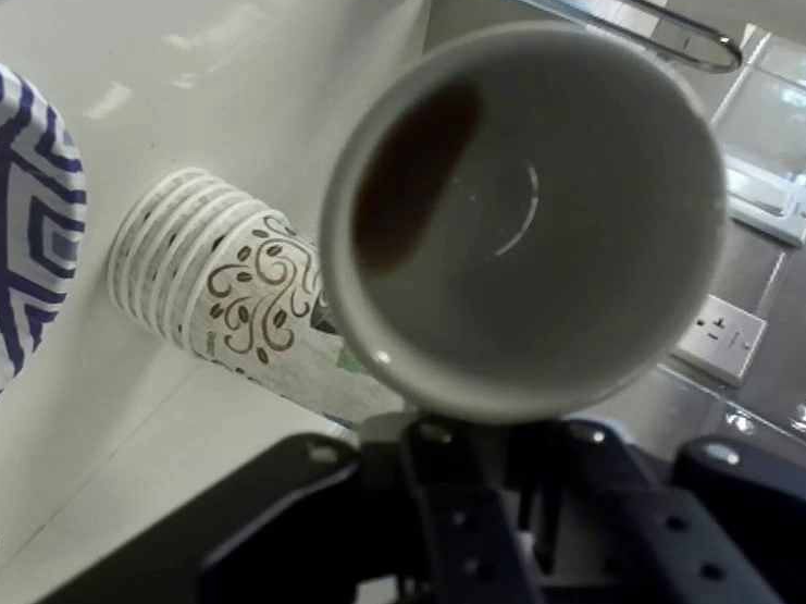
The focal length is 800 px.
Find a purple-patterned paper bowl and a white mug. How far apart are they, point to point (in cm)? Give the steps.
Purple-patterned paper bowl: at (42, 206), depth ~ 29.1 cm
White mug: at (570, 226), depth ~ 15.2 cm
Gap in the image plane ~ 15.0 cm
Depth gap = 29.1 - 15.2 = 13.9 cm
Straight-line distance = sqrt(gap in the image plane**2 + depth gap**2) = sqrt(15.0**2 + 13.9**2) = 20.5 cm
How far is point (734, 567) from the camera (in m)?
0.088
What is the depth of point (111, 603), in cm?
9.1
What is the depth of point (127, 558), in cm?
9.9
